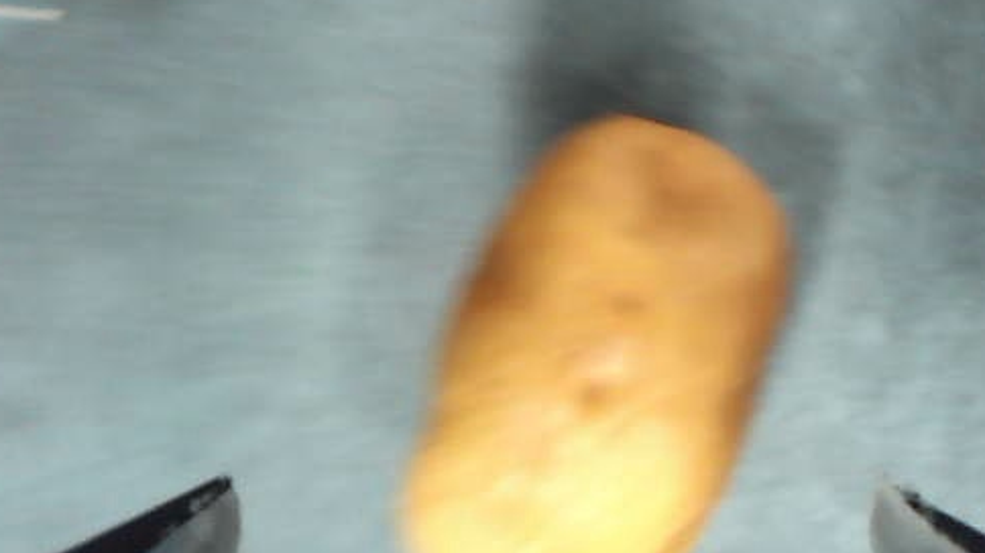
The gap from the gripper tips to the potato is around 1 inch.
